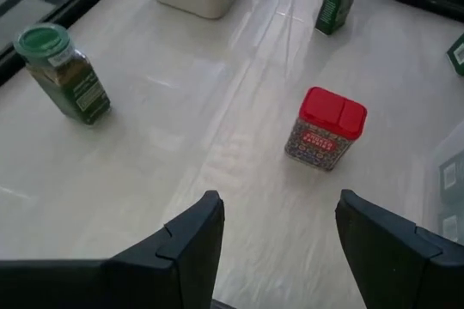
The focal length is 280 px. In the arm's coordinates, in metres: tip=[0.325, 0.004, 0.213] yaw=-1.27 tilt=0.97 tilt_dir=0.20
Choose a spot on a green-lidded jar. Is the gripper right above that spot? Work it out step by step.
Green-lidded jar: pixel (58, 67)
Going straight down, the gripper lands at: (236, 292)
Error right in the image ≈ -0.191 m
Error up in the image ≈ 0.181 m
Image right, in the arm's axes = (cos(yaw), sin(yaw)) = (cos(-1.27), sin(-1.27)) = (0.296, -0.955)
Image up, in the arm's axes = (-sin(yaw), cos(yaw)) = (0.955, 0.296)
Move = error right * image right + error up * image up = -0.191 * (0.296, -0.955) + 0.181 * (0.955, 0.296) = (0.116, 0.236) m
New position = tip + move = (0.325, 0.004) + (0.116, 0.236) = (0.441, 0.240) m
Distance to move = sqrt(0.116^2 + 0.236^2) = 0.263 m
Lined up (within 0.02 m)? 0.263 >= 0.02, so no
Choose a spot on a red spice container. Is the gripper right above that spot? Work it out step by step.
Red spice container: pixel (328, 128)
Going straight down, the gripper lands at: (236, 292)
Error right in the image ≈ 0.080 m
Error up in the image ≈ 0.141 m
Image right, in the arm's axes = (cos(yaw), sin(yaw)) = (cos(-1.27), sin(-1.27)) = (0.296, -0.955)
Image up, in the arm's axes = (-sin(yaw), cos(yaw)) = (0.955, 0.296)
Move = error right * image right + error up * image up = 0.080 * (0.296, -0.955) + 0.141 * (0.955, 0.296) = (0.158, -0.035) m
New position = tip + move = (0.325, 0.004) + (0.158, -0.035) = (0.483, -0.031) m
Distance to move = sqrt(0.158^2 + (-0.035)^2) = 0.162 m
Lined up (within 0.02 m)? 0.162 >= 0.02, so no
